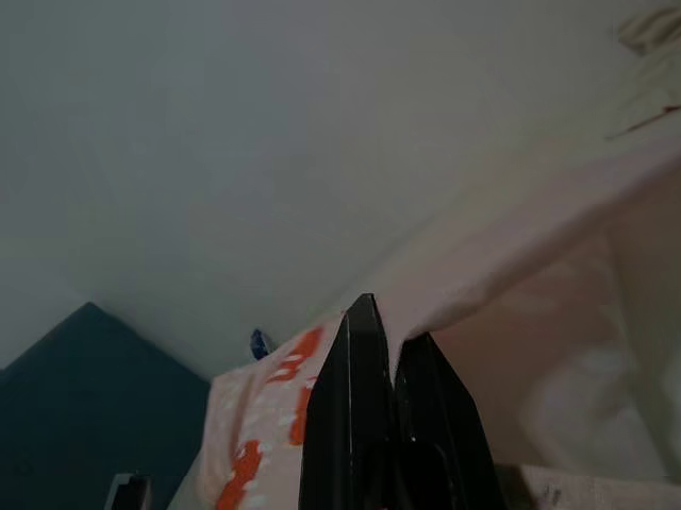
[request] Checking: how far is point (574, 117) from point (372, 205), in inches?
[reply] 16.3
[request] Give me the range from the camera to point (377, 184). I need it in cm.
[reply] 89.1
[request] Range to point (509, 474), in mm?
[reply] 82
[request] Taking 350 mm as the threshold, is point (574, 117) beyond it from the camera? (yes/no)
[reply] Yes.
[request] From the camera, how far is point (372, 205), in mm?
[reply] 910
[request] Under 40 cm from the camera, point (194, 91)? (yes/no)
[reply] No.
